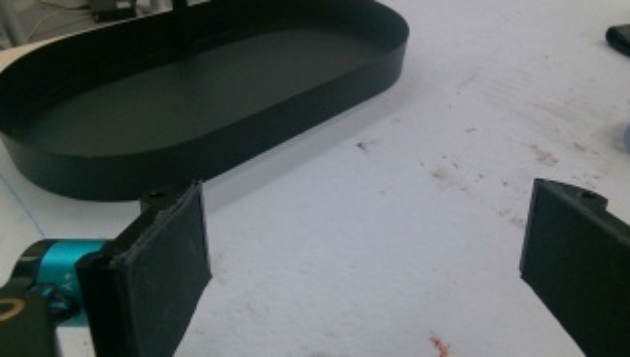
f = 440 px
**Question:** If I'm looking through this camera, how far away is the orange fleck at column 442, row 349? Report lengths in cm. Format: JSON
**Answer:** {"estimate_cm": 17.1}

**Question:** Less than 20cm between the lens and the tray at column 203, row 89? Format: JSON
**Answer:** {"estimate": false}

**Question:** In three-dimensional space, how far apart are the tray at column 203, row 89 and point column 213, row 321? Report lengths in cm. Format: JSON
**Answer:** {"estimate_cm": 19.0}

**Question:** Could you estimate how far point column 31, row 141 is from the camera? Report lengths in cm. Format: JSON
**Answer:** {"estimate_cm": 26.5}

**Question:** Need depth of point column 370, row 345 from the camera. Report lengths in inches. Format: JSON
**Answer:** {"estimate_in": 6.7}

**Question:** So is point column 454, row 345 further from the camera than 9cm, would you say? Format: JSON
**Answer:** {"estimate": true}

